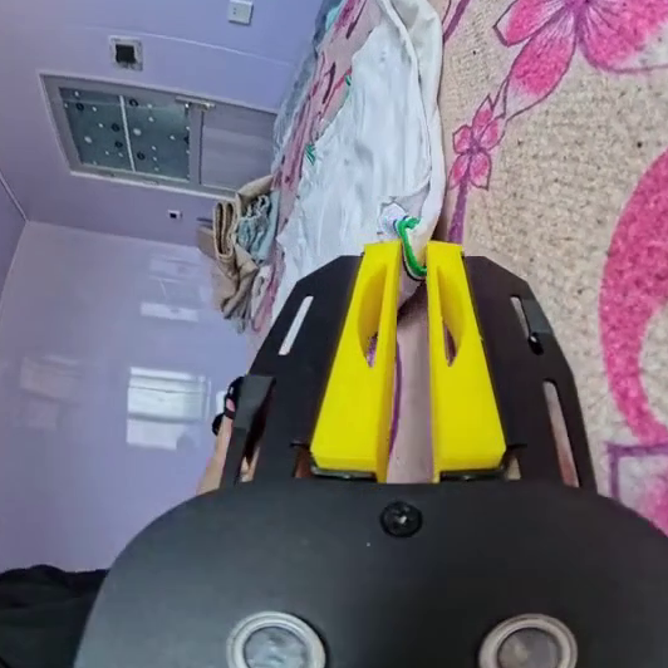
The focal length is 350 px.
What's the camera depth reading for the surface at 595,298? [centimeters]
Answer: Somewhere near 9.6 centimetres.
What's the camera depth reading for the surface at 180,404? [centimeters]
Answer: Somewhere near 281.6 centimetres.
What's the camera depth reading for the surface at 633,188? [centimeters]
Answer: Somewhere near 7.8 centimetres.
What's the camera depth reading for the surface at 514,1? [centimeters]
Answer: Somewhere near 12.0 centimetres.
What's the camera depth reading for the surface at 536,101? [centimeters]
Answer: Somewhere near 11.4 centimetres.
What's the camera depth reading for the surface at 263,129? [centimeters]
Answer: Somewhere near 175.5 centimetres.
